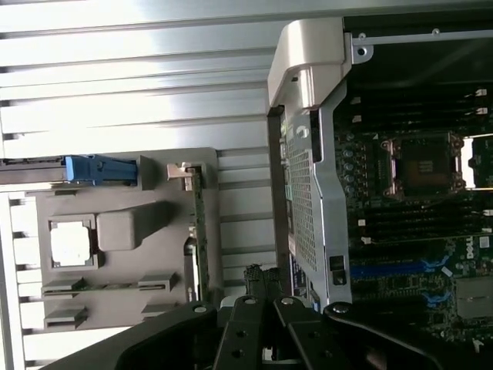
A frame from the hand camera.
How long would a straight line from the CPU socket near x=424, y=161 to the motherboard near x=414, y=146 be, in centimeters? 2 centimeters.
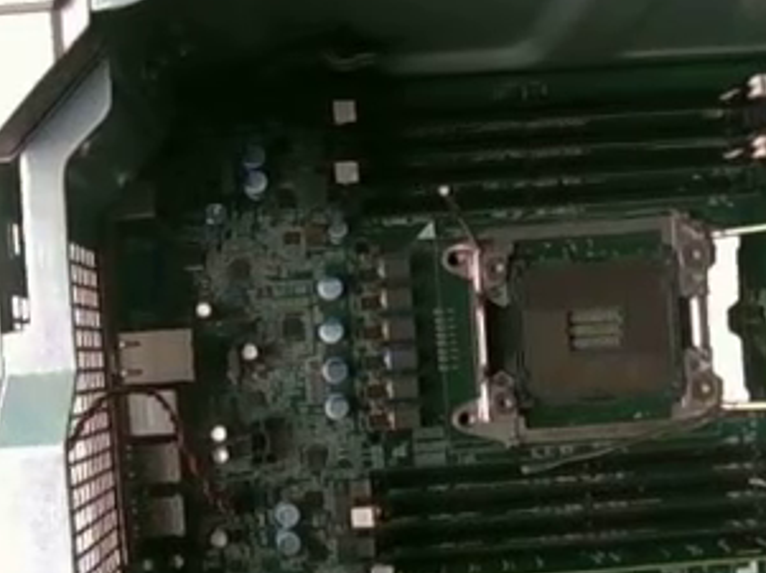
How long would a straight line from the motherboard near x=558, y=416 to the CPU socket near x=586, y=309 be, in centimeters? 4 centimeters.
